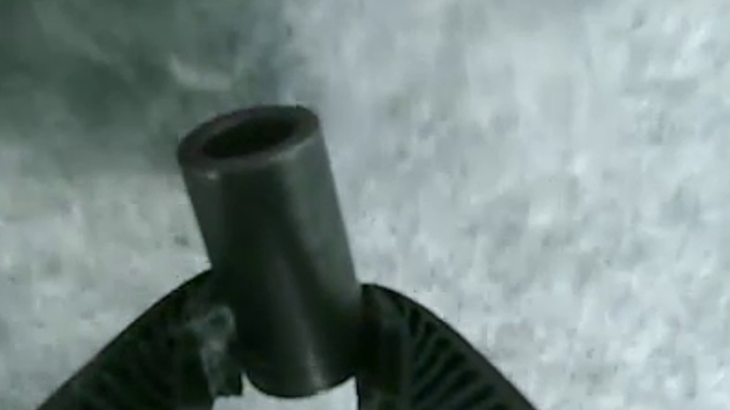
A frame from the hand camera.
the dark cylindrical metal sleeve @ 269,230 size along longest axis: 4 cm
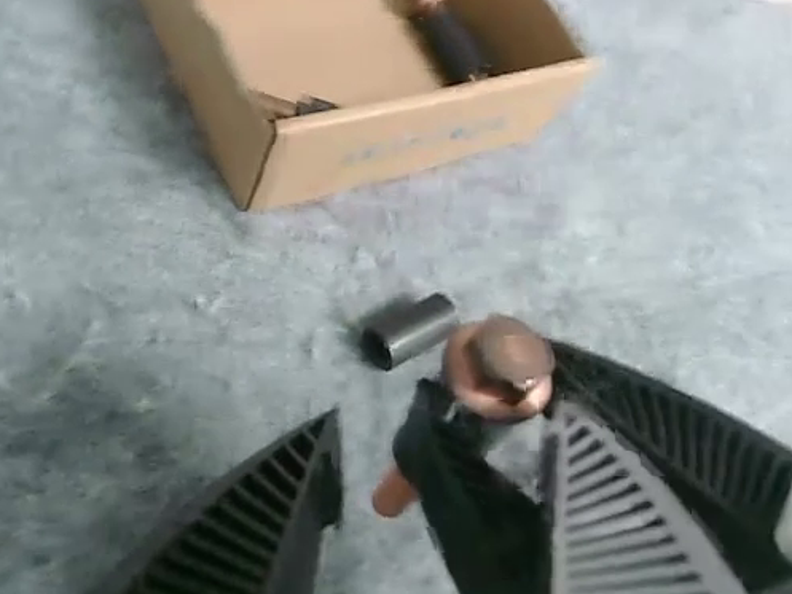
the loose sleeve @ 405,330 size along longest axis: 3 cm
